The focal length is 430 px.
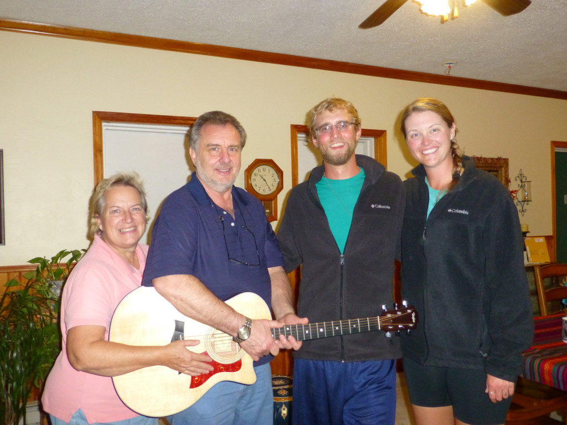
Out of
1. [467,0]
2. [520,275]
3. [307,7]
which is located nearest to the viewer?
[520,275]

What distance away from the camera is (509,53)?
409 cm

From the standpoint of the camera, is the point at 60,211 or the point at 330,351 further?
the point at 60,211

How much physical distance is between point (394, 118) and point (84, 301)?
3862 mm

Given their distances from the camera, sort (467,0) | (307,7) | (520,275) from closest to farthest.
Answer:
(520,275) < (467,0) < (307,7)

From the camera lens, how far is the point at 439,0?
2.41 metres

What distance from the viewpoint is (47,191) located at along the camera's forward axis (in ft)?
10.8

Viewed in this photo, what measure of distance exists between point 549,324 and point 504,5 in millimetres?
2062

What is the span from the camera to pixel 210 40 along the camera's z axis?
3646 mm

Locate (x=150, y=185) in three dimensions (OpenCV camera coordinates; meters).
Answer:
(-1.19, -0.25, 3.82)

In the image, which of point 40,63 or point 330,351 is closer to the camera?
point 330,351

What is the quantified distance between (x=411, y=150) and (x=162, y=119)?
245 cm

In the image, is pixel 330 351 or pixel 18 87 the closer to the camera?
pixel 330 351

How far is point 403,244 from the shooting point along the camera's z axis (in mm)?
1848

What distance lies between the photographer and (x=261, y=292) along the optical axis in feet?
5.76

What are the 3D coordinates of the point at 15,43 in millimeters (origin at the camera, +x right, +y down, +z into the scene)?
(-2003, -1266, 3191)

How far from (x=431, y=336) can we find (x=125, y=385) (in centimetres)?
116

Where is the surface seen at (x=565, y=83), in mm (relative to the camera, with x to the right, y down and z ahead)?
(3444, -1572, 5207)

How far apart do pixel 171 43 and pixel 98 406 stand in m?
3.01

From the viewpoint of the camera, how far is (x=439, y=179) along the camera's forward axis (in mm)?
1814

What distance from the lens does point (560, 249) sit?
18.3 feet

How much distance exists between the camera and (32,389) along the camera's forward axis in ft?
10.3

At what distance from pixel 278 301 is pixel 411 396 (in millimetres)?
670
